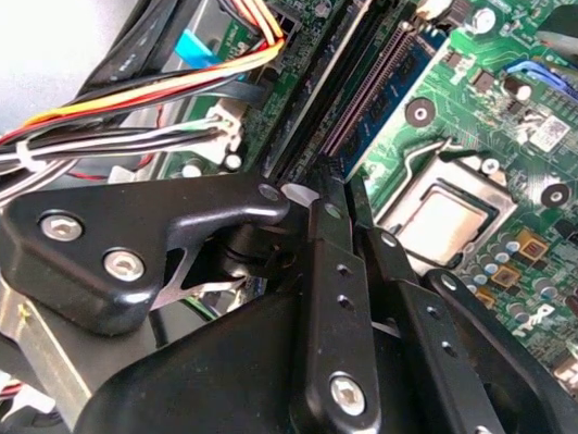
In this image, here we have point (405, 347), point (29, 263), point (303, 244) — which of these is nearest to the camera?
point (29, 263)

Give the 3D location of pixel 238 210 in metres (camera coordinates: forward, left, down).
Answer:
(0.106, 0.012, -0.002)

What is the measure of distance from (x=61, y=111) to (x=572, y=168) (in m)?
0.194

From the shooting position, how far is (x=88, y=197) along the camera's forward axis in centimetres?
8.4

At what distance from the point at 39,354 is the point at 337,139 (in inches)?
5.00

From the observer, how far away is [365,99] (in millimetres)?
162

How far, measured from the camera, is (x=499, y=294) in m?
0.216

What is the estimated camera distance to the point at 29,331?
74mm

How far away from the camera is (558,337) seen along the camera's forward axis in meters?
0.231

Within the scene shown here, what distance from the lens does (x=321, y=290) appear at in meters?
0.088

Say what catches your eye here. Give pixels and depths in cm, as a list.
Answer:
- blue strip [391,96]: 15.3 cm

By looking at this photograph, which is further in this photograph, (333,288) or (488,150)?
(488,150)

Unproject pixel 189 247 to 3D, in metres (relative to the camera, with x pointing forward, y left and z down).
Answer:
(0.100, 0.023, 0.007)

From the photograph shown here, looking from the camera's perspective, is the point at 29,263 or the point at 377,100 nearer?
the point at 29,263

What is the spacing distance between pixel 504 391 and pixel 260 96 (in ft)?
0.357

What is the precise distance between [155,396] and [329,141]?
12.8 centimetres

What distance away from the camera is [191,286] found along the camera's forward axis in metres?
0.112

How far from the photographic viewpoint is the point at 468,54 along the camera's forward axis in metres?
0.157
